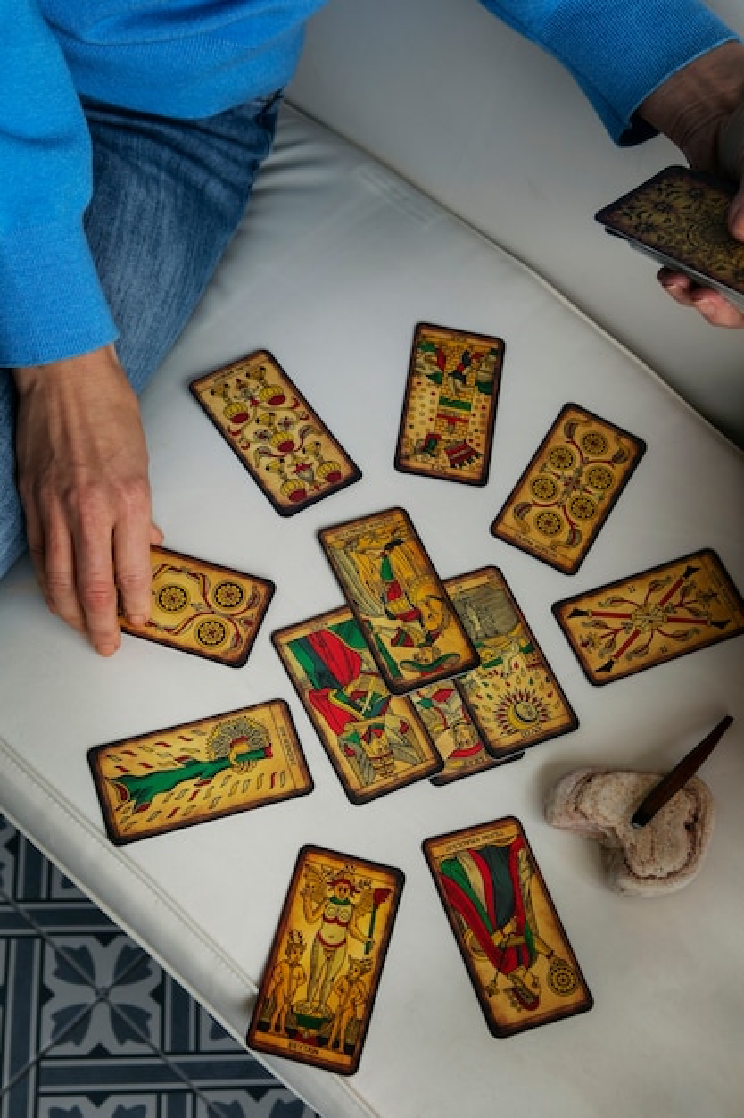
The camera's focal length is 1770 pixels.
**Question:** What's the 3D distance the tarot card located at (327, 961) to the card with sun illustration located at (507, 668)?
A) 10.1 cm
B) 21.3 cm
**Answer:** B

**Question:** How far away from the viewer does the card with sun illustration located at (507, 668) sit?
A) 252.5 cm
B) 165.9 cm
C) 384.3 cm
D) 109.0 cm
**Answer:** D

**Question:** How wide is the card with sun illustration located at (507, 668) where the fingers would close on it?
A) 11.7 cm
B) 5.6 cm
**Answer:** B

**Question:** How wide does the hand have to open to take the tarot card located at (327, 961)?
A) 3.7 cm
B) 6.4 cm
C) 2.1 cm
**Answer:** B

**Question:** Check the length of the card with sun illustration located at (507, 668).
A) 11.2 cm
B) 18.9 cm
**Answer:** A

